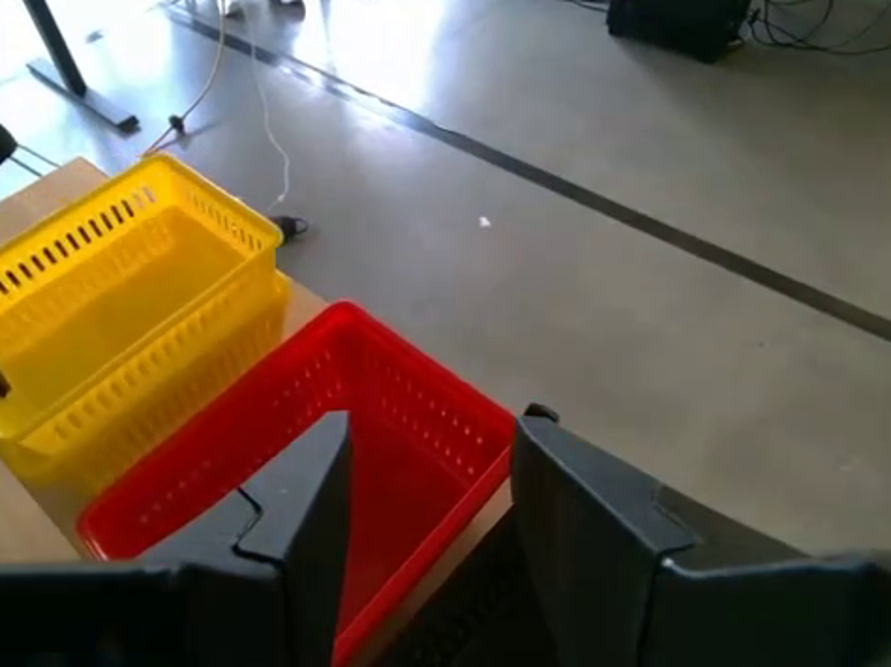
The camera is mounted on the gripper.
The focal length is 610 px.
the yellow basket at 122,308 horizontal side vs hand = Left
fingertip plane to the yellow basket at 122,308 = 28.4 cm
TCP approach distance the red basket at 430,431 = 16.8 cm
